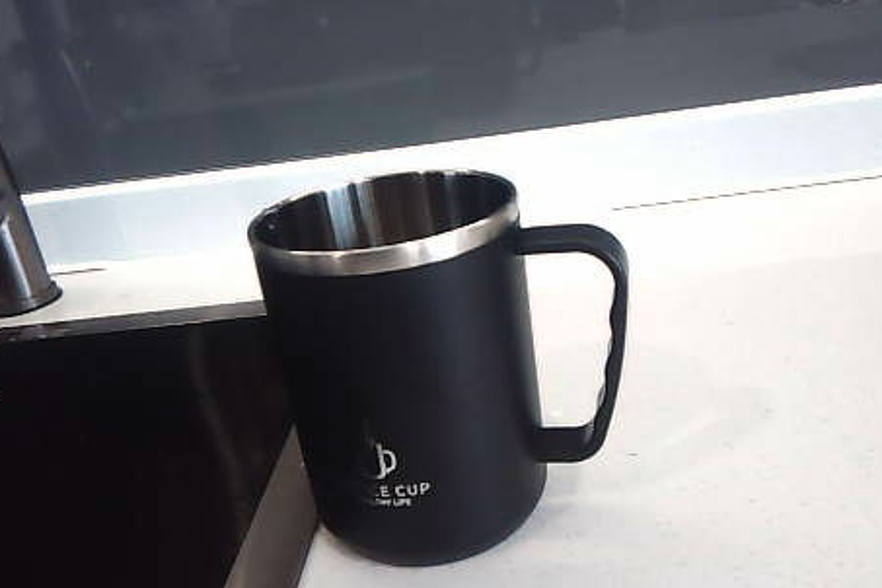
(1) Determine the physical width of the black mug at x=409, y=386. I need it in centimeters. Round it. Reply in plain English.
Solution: 11 cm
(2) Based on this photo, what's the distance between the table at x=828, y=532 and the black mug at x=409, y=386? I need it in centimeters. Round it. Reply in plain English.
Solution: They're about 14 cm apart.
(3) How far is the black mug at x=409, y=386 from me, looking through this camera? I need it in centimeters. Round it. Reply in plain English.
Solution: Maybe 25 cm.
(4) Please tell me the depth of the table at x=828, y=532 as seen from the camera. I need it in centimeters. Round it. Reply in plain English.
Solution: The depth is 28 cm.
